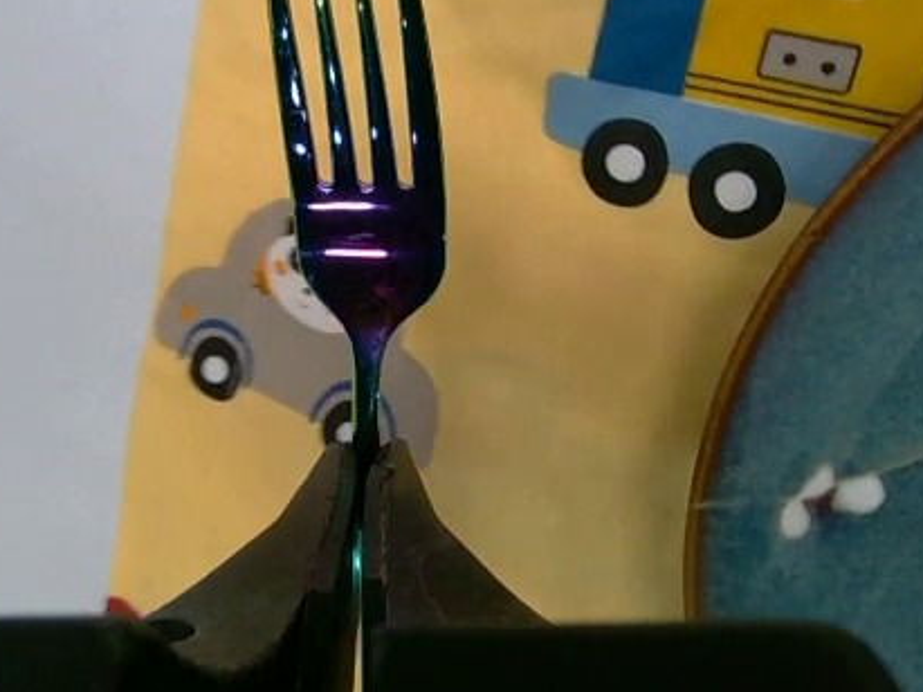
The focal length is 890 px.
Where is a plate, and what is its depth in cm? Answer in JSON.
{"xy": [903, 486], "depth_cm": 15.1}
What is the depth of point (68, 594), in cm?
28.0
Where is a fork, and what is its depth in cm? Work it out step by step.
Pixel: (369, 239)
Endpoints: (295, 198), (444, 179)
Span in the image = sqrt((444 - 295)**2 + (198 - 179)**2) = 150 px
Physical span ~ 2.2 cm
Depth = focal length * physical span / span in the image = 890 * 2.2 / 150 = 13.1 cm
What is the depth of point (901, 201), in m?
0.14
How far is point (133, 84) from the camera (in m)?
0.24
